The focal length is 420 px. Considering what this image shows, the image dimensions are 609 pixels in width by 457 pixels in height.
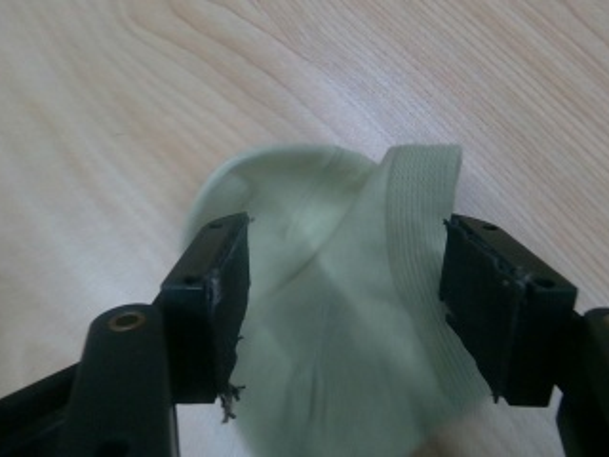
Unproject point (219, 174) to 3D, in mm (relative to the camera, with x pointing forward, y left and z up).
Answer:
(127, 26, 17)

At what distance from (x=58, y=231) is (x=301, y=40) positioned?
0.110 m

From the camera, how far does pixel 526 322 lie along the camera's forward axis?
69mm

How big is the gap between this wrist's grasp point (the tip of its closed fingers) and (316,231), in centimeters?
0.8

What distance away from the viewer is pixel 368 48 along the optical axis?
15.2 centimetres

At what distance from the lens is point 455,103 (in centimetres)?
14.4

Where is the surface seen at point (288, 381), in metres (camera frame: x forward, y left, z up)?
(0.099, 0.004, -0.037)

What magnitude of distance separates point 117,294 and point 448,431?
0.104 metres

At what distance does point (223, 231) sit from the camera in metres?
0.092

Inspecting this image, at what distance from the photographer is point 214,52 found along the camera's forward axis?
0.155 metres

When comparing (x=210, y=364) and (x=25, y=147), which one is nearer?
(x=210, y=364)

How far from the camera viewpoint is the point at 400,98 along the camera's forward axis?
0.146 metres

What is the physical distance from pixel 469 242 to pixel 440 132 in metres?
0.068

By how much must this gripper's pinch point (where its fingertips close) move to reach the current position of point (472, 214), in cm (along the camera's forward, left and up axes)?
(2.1, -4.5, 1.1)

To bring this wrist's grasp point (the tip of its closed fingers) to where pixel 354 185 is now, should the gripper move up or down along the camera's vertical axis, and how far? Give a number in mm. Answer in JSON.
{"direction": "up", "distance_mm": 18}

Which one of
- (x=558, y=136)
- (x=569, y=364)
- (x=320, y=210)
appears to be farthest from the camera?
(x=558, y=136)

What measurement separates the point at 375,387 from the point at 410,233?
0.121ft

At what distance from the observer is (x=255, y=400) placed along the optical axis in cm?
9.8

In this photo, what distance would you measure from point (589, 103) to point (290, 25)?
0.362ft

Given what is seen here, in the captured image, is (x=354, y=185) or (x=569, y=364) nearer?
(x=569, y=364)

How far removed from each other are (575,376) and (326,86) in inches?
4.61

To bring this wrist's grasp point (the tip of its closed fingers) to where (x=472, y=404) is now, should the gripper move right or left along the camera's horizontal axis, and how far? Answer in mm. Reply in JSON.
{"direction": "right", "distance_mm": 33}

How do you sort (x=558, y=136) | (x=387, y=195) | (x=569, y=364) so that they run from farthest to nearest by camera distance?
1. (x=558, y=136)
2. (x=387, y=195)
3. (x=569, y=364)

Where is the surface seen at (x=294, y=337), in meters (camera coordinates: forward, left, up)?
(0.101, 0.003, -0.027)

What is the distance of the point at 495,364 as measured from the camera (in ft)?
0.250

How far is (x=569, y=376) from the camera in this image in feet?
0.220

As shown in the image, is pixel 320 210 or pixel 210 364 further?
pixel 320 210
